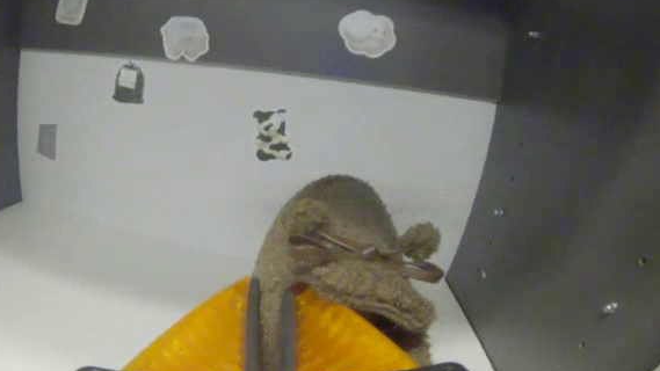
Operator: How far from the camera would you say the point at column 173, row 302 is? Reply in plain English.
Robot: That's 28.0 centimetres.
Operator: Say which is nearer to the lens: the point at column 137, row 208 or the point at column 427, row 42. Reply in plain English.
Robot: The point at column 427, row 42 is the nearer one.
Operator: How much distance separates the camera from the point at column 466, row 208? Reply in plain English.
Robot: Roughly 35.5 centimetres.
Operator: Estimate depth: the point at column 338, row 312. Reply in plain English.
Robot: Its depth is about 13.2 centimetres.
Operator: Okay, the point at column 529, row 57 versus the point at column 476, row 111: which one's closer to the camera? Reply in plain English.
Robot: Pretty sure it's the point at column 529, row 57.
Operator: how far away is the point at column 529, row 57 from the point at column 466, row 208
Reply in plain English.
Robot: About 17.1 centimetres, straight-line.
